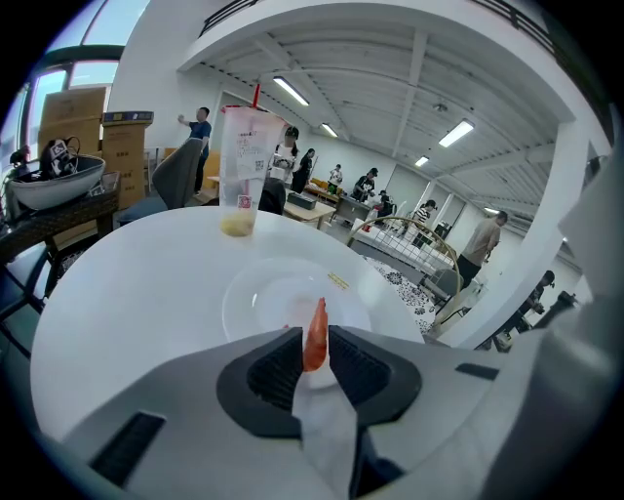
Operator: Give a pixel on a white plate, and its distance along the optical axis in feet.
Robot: column 264, row 298, 0.5 ft
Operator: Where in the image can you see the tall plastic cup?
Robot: column 242, row 173
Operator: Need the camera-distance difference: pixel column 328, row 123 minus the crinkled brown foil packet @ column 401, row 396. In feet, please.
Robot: No crinkled brown foil packet in view, so I can't say.
